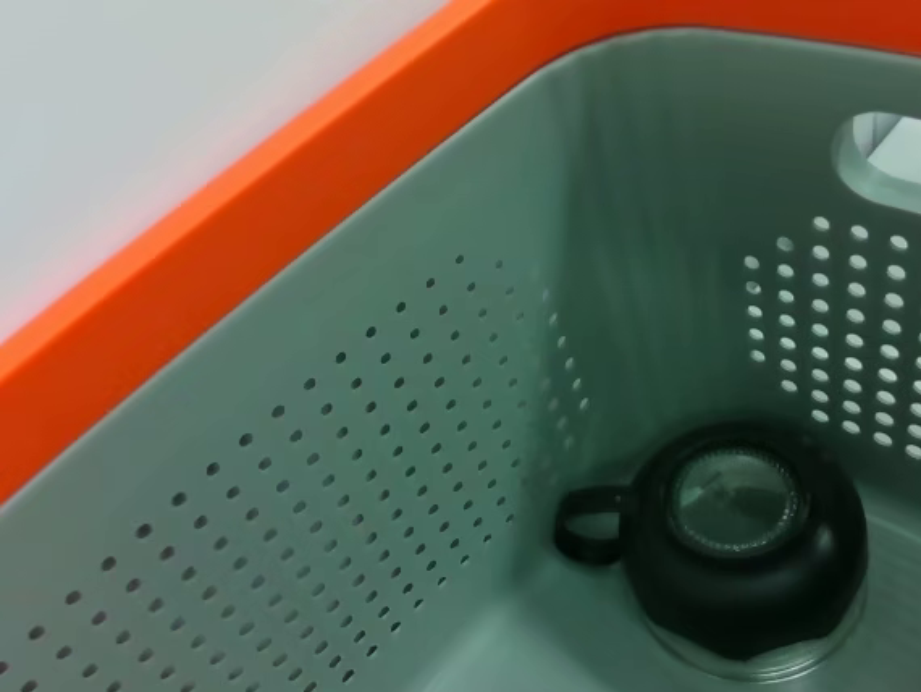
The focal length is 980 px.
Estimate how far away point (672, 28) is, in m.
0.23
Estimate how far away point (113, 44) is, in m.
0.19
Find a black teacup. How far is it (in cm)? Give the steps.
Location: (745, 540)
Endpoints: (649, 461), (844, 636)
Span in pixels = sqrt((844 - 649)^2 + (636 - 461)^2) = 262 px
True span ≈ 7.7 cm
Distance from the camera = focal length * true span / span in pixels = 980 * 7.7 / 262 = 28.8 cm
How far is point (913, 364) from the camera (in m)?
0.27
